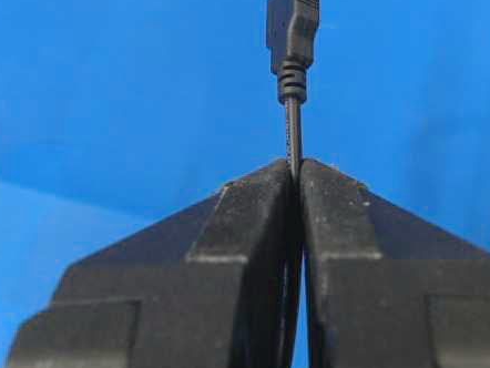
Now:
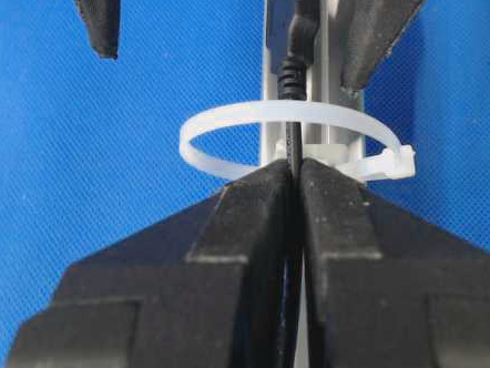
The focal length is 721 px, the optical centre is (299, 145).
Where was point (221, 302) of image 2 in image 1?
on the gripper
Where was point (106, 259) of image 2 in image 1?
on the gripper
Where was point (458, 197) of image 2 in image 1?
out of view
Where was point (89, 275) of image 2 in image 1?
on the gripper
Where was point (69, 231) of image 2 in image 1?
[354, 55]
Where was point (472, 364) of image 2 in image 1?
on the gripper
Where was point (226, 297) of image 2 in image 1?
on the gripper
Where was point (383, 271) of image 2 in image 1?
on the gripper
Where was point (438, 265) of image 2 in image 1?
on the gripper
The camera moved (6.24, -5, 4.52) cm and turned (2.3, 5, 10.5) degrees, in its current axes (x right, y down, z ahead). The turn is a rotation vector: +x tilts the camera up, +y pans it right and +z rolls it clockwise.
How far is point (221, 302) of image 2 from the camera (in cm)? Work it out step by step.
Same point in image 1: it moves with the camera, so can't triangulate
Estimated depth ~ 7.5 cm
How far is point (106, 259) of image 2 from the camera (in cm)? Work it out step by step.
Same point in image 1: it moves with the camera, so can't triangulate
Estimated depth ~ 8.4 cm
